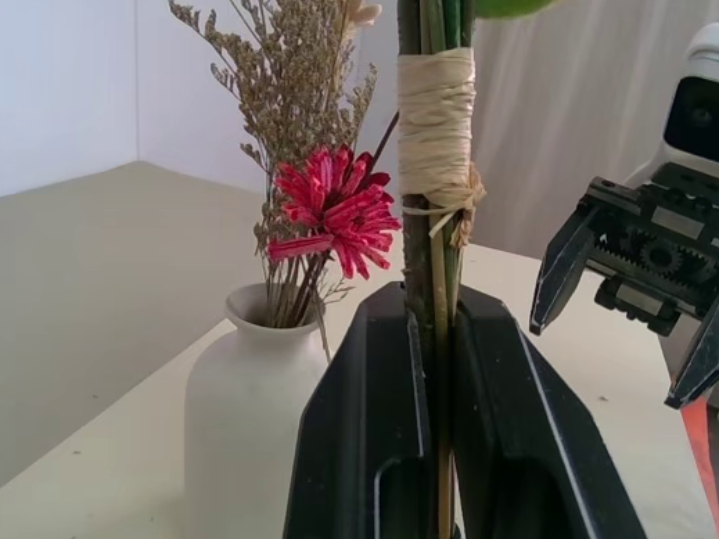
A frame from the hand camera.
1. What's the range from the camera to pixel (133, 93)? Give it in millimeters.
809
2. closest to cam between pixel (705, 496) and pixel (4, 193)?
pixel (705, 496)
3. What's the distance to pixel (466, 222) from the camera position? Give it in millimeters.
80
4. How much distance separates the camera from pixel (360, 252)? Give it in millimeters.
209
5. the camera and pixel (661, 311) more than 120 mm apart?
Yep
6. How far off is pixel (705, 496) from pixel (133, 93)? Give it in millimeters.
833
